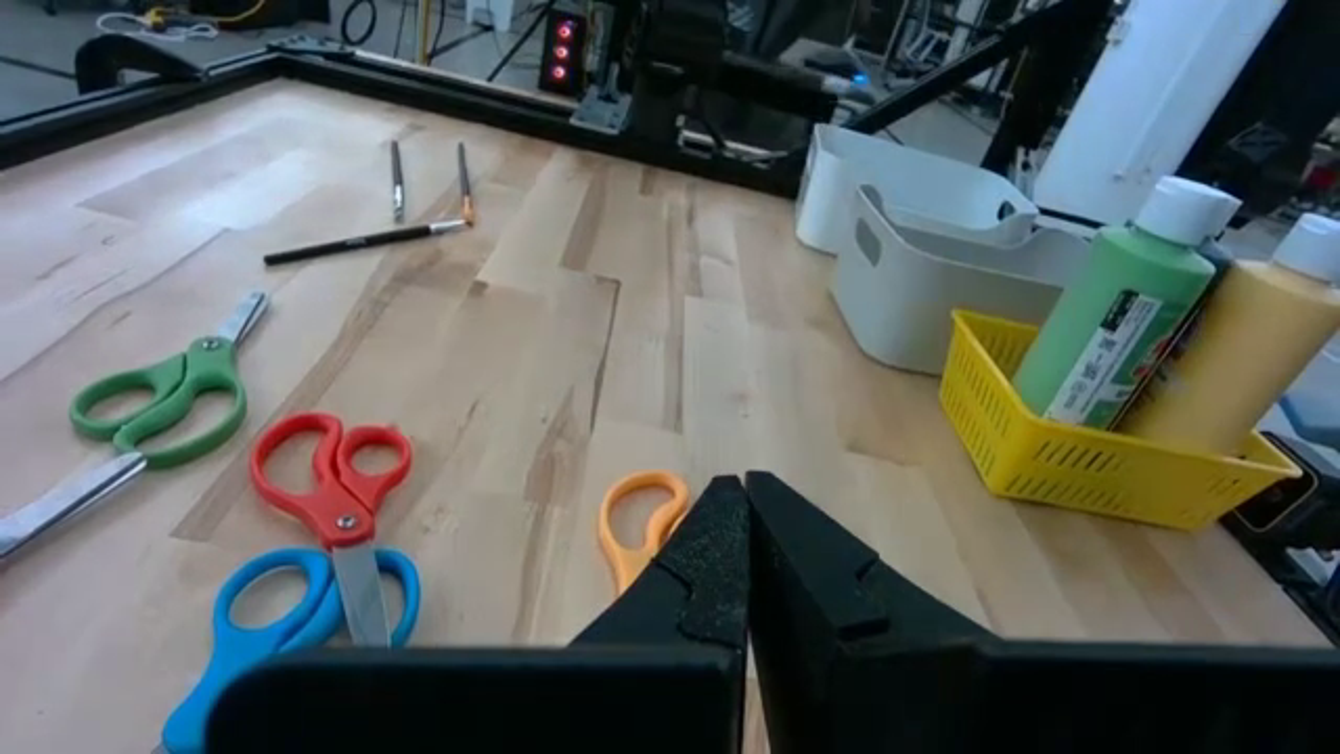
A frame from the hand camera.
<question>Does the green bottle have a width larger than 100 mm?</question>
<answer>Nope</answer>
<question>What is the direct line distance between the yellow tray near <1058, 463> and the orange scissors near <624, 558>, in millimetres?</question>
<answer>222</answer>
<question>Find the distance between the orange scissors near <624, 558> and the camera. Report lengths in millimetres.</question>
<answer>253</answer>
